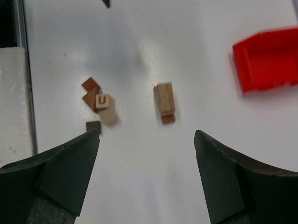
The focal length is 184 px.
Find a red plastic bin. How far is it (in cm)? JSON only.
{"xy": [267, 57], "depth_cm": 46.1}
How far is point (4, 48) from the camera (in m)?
0.426
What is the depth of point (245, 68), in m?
0.421
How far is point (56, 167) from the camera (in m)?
0.085
